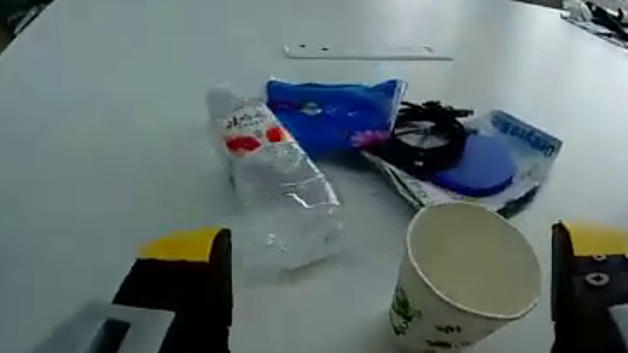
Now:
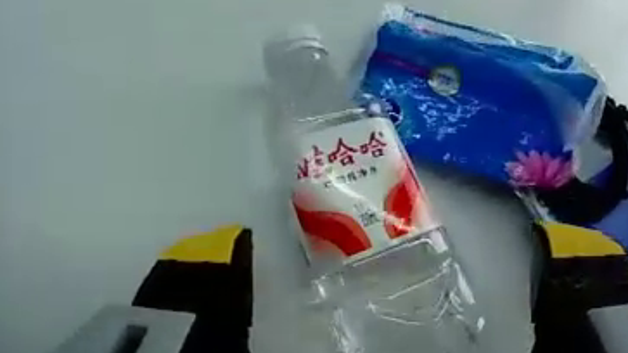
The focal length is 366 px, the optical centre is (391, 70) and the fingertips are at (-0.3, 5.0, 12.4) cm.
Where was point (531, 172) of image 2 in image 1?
[366, 139]
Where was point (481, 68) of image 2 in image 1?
[331, 96]
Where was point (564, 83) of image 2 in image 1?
[381, 89]
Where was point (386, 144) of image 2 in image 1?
[282, 135]
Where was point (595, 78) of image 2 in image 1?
[399, 81]
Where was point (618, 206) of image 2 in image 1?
[460, 163]
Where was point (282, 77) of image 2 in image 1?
[215, 104]
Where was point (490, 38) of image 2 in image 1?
[338, 83]
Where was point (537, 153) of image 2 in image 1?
[370, 131]
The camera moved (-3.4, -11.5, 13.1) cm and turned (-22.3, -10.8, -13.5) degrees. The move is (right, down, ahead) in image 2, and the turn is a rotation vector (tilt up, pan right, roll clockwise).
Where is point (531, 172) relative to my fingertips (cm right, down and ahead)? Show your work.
Match in image 1: (366, 139)
Lens distortion: noticeable, but triangulation still works here
Corrected for the turn = (366, 139) rotated by (22.3, 10.8, 13.5) degrees = (437, -4)
Parallax in y = -4 - 172 = -176 px
Pixels from centre = -4 - 70 = -74 px
Depth = (focal length * move down - pixels from centre * move ahead) / parallax = (366 * (-11.5) - (-74) * 13.1) / (-176) = (-4209 - (-969.4)) / (-176) = -3239.6 / (-176) = 18.4 cm
Right of the camera: about 7.7 cm
Down from the camera: about 5.6 cm
From the fingertips = (right, down, depth) - fingertips = (7.7, 5.6, 18.4) - (-0.3, 5.0, 12.4) = (8.0, 0.6, 6.0) cm
Between the fingers? no
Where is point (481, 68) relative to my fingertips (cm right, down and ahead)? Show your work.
Match in image 1: (331, 96)
Lens distortion: small
Corrected for the turn = (331, 96) rotated by (22.3, 10.8, 13.5) degrees = (412, -56)
Parallax in y = -56 - 68 = -124 px
Pixels from centre = -56 - 70 = -126 px
Depth = (focal length * move down - pixels from centre * move ahead) / parallax = (366 * (-11.5) - (-126) * 13.1) / (-124) = (-4209 - (-1650.6)) / (-124) = -2558.4 / (-124) = 20.6 cm
Right of the camera = (x - centre x) * depth / focal length = (481 - 391) * 20.6 / 366 = 5.1 cm
Down from the camera = (y - centre y) * depth / focal length = (68 - 70) * 20.6 / 366 = -0.1 cm
From the fingertips = (right, down, depth) - fingertips = (5.1, -0.1, 20.6) - (-0.3, 5.0, 12.4) = (5.4, -5.1, 8.2) cm
Between the fingers? no
